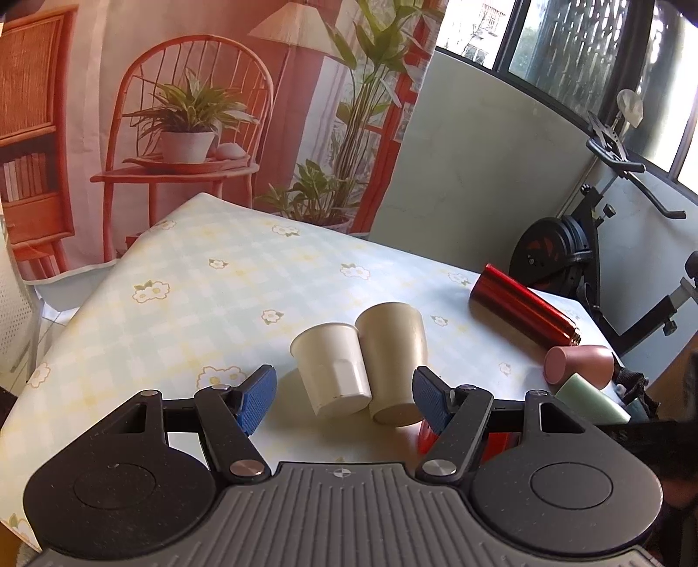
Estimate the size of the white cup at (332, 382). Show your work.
Real size ≈ 7.4 cm
Edge pixels: (320, 325), (340, 415)
Apparent size = sqrt((340 - 320)^2 + (415 - 325)^2) = 92 px
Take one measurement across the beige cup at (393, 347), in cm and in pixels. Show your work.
Real size ≈ 11.0 cm
Edge pixels: (386, 302), (405, 425)
Apparent size = sqrt((405 - 386)^2 + (425 - 302)^2) = 124 px
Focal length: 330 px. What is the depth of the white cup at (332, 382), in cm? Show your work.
Distance = focal length * real size / apparent size = 330 * 7.4 / 92 = 26.5 cm
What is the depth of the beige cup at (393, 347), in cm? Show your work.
Distance = focal length * real size / apparent size = 330 * 11.0 / 124 = 29.3 cm
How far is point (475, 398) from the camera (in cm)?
9.4
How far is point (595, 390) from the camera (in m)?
0.290
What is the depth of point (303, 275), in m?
0.407
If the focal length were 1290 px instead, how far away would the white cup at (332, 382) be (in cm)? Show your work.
Distance = focal length * real size / apparent size = 1290 * 7.4 / 92 = 103.8 cm
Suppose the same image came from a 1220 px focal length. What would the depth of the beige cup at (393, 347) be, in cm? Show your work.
Distance = focal length * real size / apparent size = 1220 * 11.0 / 124 = 108.2 cm
